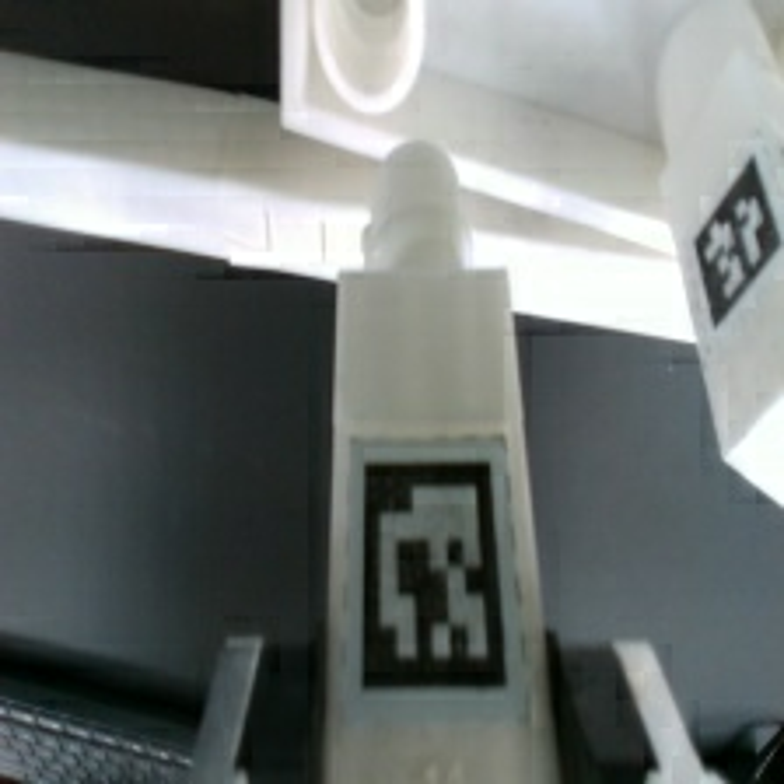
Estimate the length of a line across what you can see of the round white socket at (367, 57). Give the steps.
Real span ≈ 3.3 cm
Edge pixels: (320, 57), (421, 57)
Apparent span = 421 - 320 = 101 px
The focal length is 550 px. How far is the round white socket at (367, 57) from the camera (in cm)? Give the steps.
Depth = focal length · real span / apparent span = 550 · 3.3 / 101 = 18.0 cm
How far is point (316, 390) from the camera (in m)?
0.277
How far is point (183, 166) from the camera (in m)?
0.188
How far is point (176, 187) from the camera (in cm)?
18.7
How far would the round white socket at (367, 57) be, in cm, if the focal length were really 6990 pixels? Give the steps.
Depth = focal length · real span / apparent span = 6990 · 3.3 / 101 = 228.4 cm
